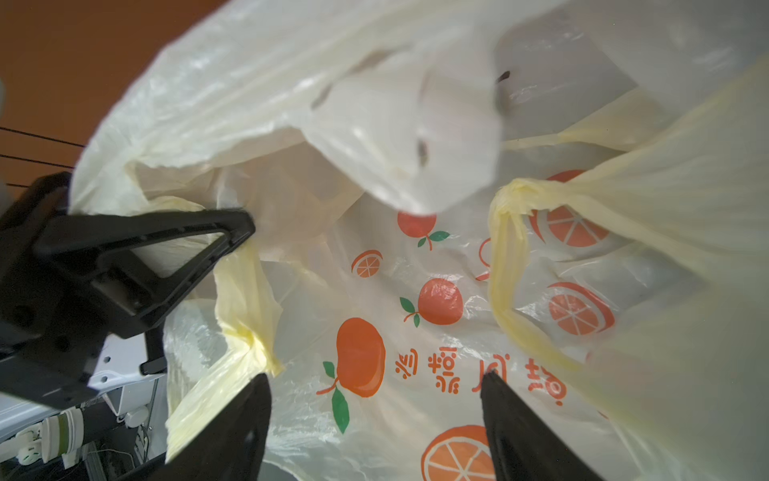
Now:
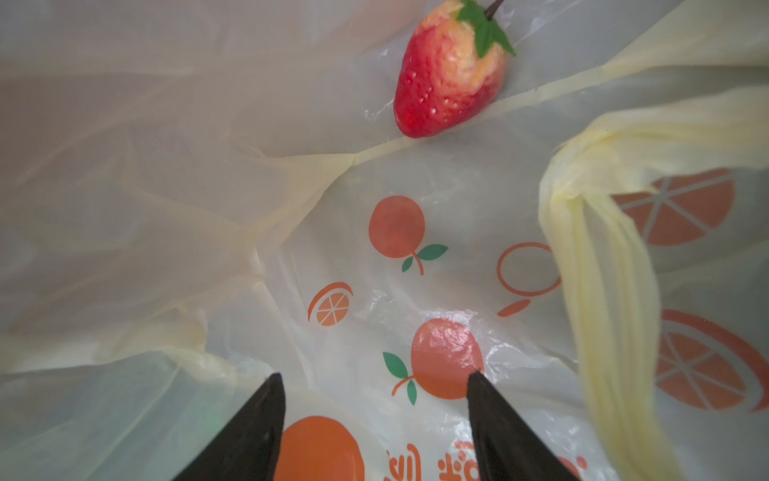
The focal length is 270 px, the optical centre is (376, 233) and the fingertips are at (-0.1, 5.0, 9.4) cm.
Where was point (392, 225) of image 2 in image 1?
[413, 216]
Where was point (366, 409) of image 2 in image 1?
[386, 328]
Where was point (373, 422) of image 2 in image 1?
[390, 336]
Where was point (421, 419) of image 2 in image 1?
[420, 334]
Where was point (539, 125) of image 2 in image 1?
[515, 162]
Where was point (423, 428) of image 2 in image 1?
[421, 339]
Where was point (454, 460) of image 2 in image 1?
[438, 357]
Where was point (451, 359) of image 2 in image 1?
[443, 303]
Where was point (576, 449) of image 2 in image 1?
[506, 350]
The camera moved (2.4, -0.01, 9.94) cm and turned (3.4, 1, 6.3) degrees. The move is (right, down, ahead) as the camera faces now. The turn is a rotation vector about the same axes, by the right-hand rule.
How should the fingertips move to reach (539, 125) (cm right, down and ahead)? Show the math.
In image 1: (515, 162)
Lens distortion: small
With the camera's turn undone = (515, 162) rotated by (-3.4, -1, -6.3) degrees = (500, 165)
Disparity in y = 165 − 125 = 40 px
Pixels from centre = 165 − 233 = -68 px
Depth = (focal length × move down − pixels from centre × move ahead) / disparity = (270 × (-0.01) − (-68) × 9.94) / 40 = (-2.7 − (-675.92)) / 40 = 673.22 / 40 = 16.8 cm
Right of the camera ≈ 10.2 cm
Down from the camera ≈ -6.3 cm
Offset = (right, down, depth) − fingertips = (10.2, -6.3, 16.8) − (-0.1, 5.0, 9.4) = (10.3, -11.3, 7.4) cm
Between the fingers? no
